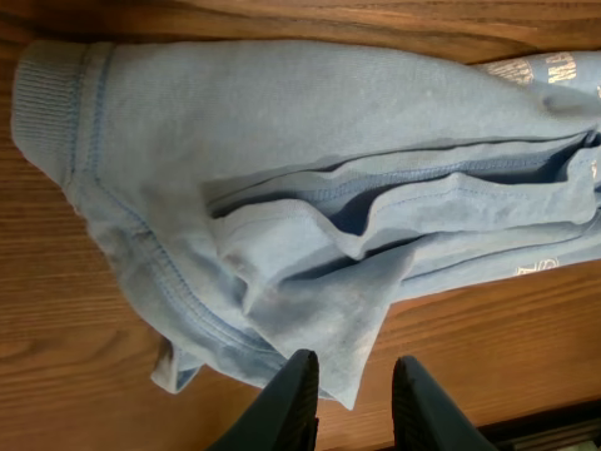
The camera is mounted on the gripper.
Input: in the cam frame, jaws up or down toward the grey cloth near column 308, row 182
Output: Up.
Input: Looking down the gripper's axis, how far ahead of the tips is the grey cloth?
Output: Around 0.09m.
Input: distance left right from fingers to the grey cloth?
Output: 0.02m to the left.
